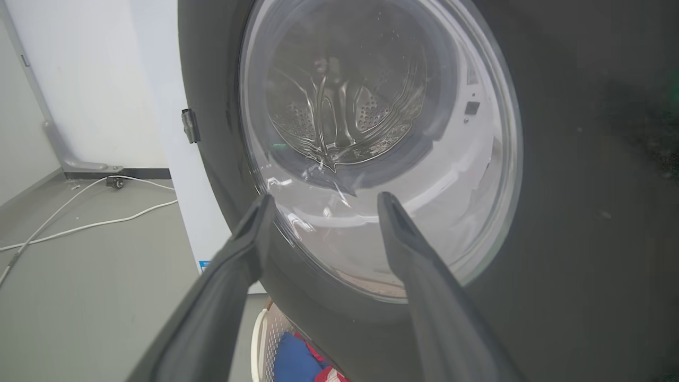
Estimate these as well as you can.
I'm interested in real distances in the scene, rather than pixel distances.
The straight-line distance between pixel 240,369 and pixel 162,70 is 21 in.
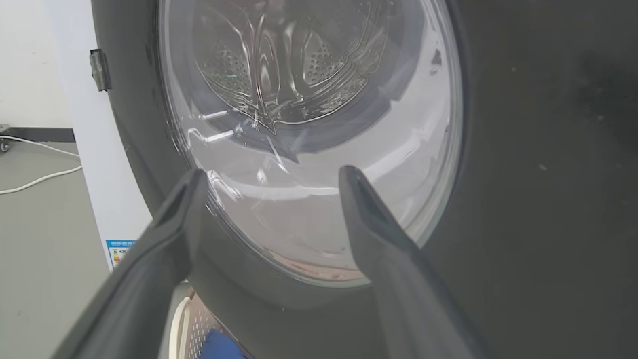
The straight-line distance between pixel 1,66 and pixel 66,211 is 19 in.
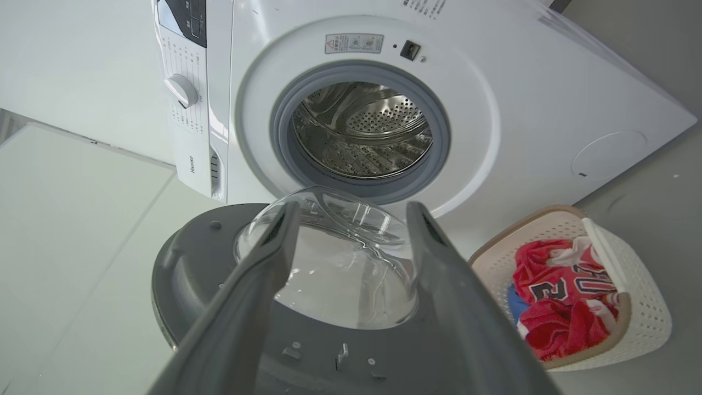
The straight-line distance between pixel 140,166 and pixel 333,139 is 45 in.
